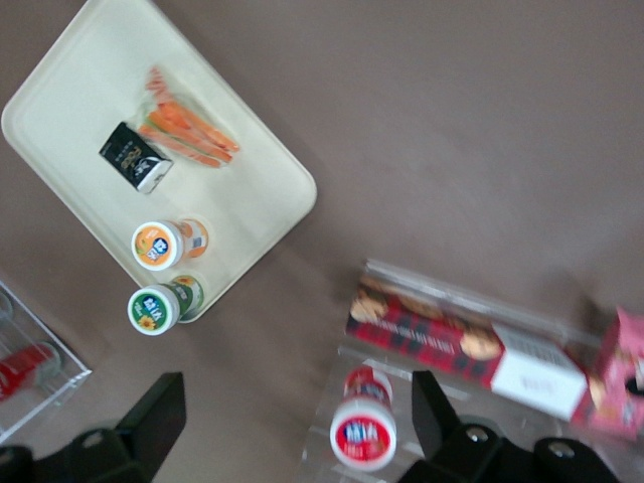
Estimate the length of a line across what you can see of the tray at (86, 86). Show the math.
True span ≈ 38.6 cm
Edge pixels: (54, 44), (254, 262)
Apparent span = √((254 - 54)² + (262 - 44)²) = 296 px
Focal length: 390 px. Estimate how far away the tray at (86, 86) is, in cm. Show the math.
Distance = focal length · true span / apparent span = 390 · 38.6 / 296 = 50.9 cm
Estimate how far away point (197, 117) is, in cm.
48.0
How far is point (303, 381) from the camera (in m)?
0.503
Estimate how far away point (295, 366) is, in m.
0.503
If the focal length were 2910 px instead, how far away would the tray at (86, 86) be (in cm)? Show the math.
Distance = focal length · true span / apparent span = 2910 · 38.6 / 296 = 379.5 cm
